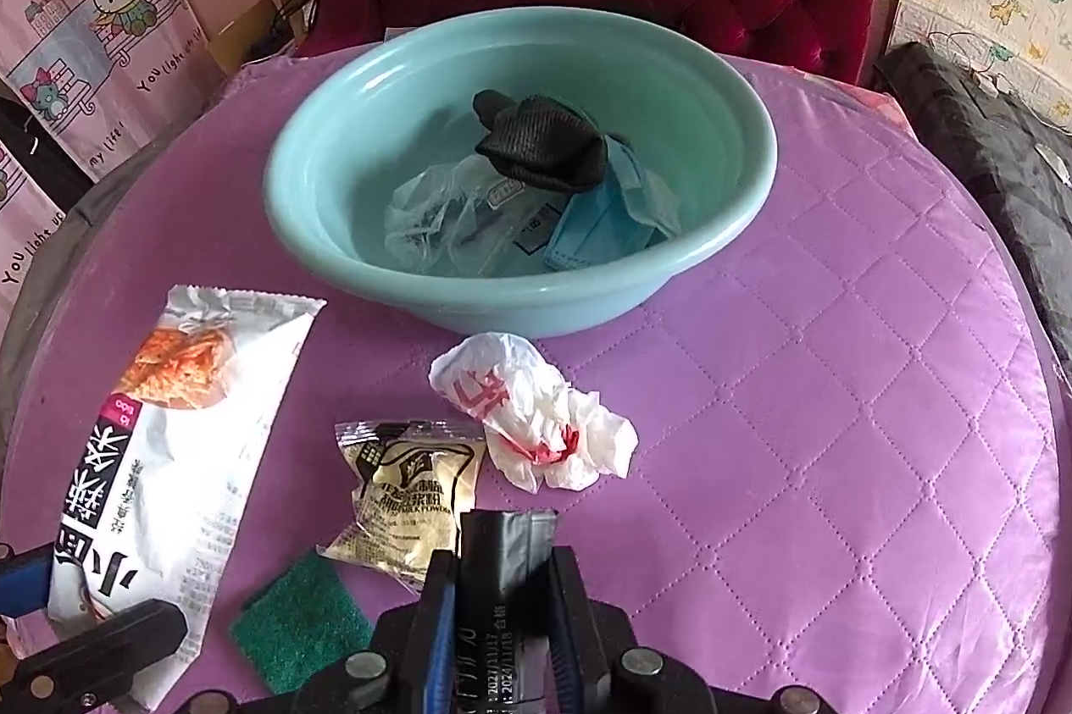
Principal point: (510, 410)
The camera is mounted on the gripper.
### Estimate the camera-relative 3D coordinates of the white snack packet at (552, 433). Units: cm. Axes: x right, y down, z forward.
[2.1, 0.1, 21.8]

